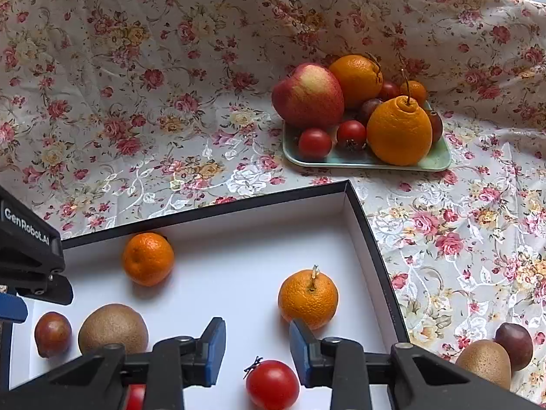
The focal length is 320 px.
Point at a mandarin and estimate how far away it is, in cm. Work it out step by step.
Location: (147, 256)
Edges: (126, 244), (169, 273)
Span in pixels = √((169 − 126)² + (273 − 244)²) = 52 px
Physical span ≈ 4.2 cm
Distance from the camera = focal length × physical span ÷ span in pixels = 320 × 4.2 ÷ 52 = 25.8 cm
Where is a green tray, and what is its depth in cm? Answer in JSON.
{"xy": [342, 157], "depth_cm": 32.2}
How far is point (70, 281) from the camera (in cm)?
27.5
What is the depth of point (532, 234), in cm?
24.8
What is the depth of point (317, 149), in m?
0.31
